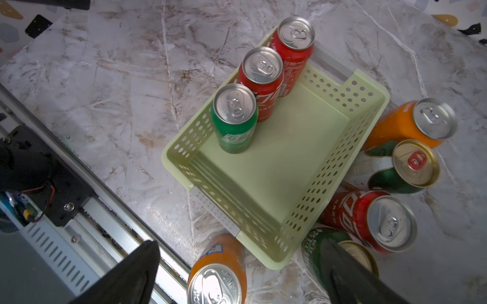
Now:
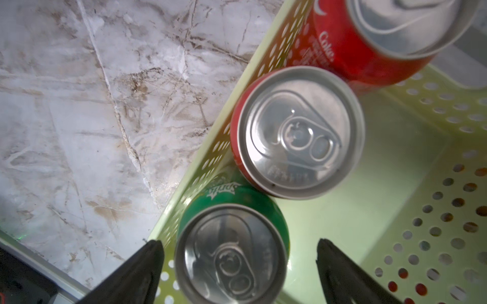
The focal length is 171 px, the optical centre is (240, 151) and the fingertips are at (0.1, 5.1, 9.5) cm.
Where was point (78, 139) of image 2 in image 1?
[142, 98]
